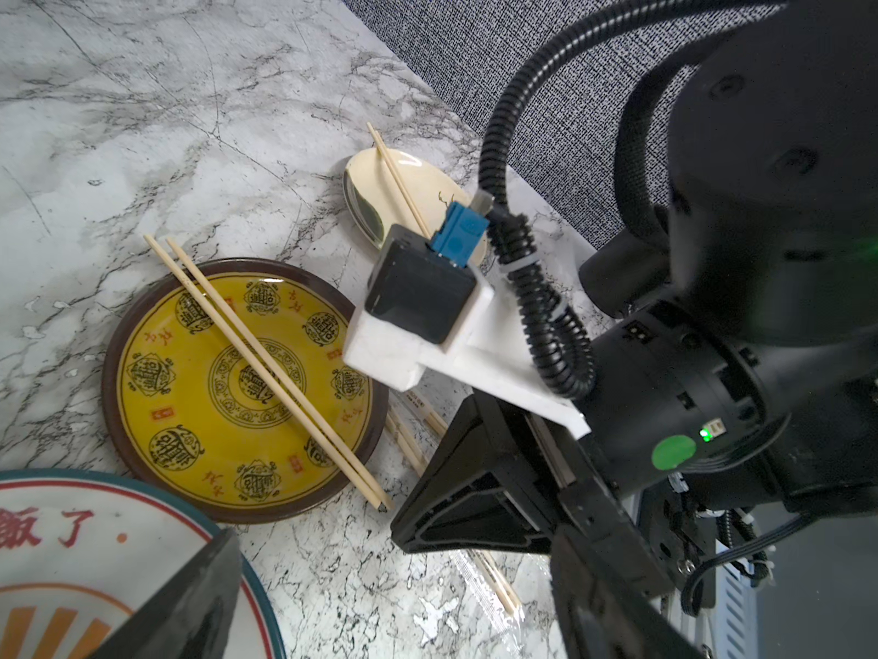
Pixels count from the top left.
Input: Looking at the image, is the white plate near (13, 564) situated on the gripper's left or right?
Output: left
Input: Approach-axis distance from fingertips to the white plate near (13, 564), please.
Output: 2.3 cm
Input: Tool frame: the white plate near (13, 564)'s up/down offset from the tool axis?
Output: 4.2 cm down
